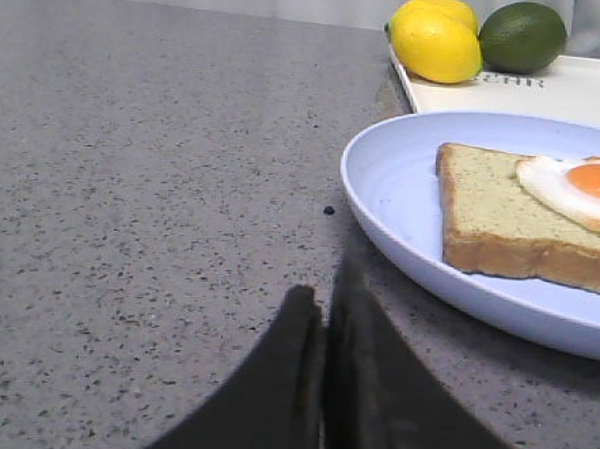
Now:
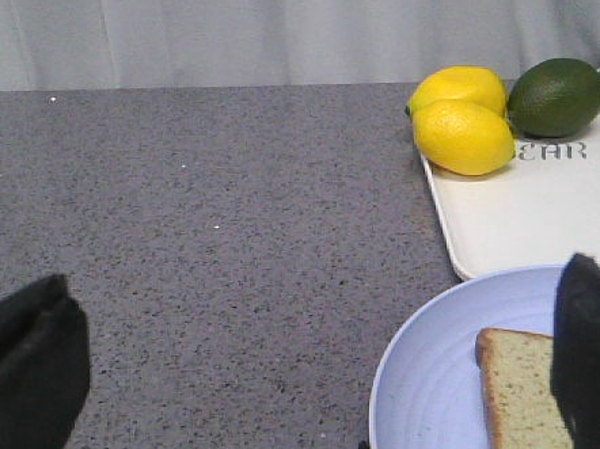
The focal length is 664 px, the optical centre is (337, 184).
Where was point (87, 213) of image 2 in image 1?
[76, 60]
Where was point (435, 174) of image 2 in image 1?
[408, 76]
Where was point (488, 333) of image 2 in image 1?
[448, 144]
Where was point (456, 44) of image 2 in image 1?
hidden
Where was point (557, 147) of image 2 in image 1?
[518, 79]
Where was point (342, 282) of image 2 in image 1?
[317, 126]
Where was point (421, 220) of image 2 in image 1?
[392, 103]
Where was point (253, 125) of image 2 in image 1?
[238, 34]
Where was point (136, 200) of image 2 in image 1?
[124, 60]
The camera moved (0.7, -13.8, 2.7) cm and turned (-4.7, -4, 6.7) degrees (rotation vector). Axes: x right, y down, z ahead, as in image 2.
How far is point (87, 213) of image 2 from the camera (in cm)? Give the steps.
In image 1: (76, 60)
Lens distortion: small
Without the rotation = (76, 60) rotated by (4.7, 4, -6.7) degrees = (109, 35)
Shift in y = 35 − 213 = -178 px
Pixels from centre = 35 − 184 = -149 px
Depth = (focal length × move down − pixels from centre × move ahead) ÷ shift = (664 × (-13.8) − (-149) × 2.7) ÷ (-178) = (-9163.2 − (-402.3)) ÷ (-178) = -8760.9 ÷ (-178) = 49.2 cm
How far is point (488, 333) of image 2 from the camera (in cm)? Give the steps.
In image 1: (448, 144)
Lens distortion: small
Without the rotation = (448, 144) rotated by (4.7, 4, -6.7) degrees = (489, 72)
Shift in y = 72 − 333 = -261 px
Pixels from centre = 72 − 184 = -112 px
Depth = (focal length × move down − pixels from centre × move ahead) ÷ shift = (664 × (-13.8) − (-112) × 2.7) ÷ (-261) = (-9163.2 − (-302.4)) ÷ (-261) = -8860.8 ÷ (-261) = 33.9 cm
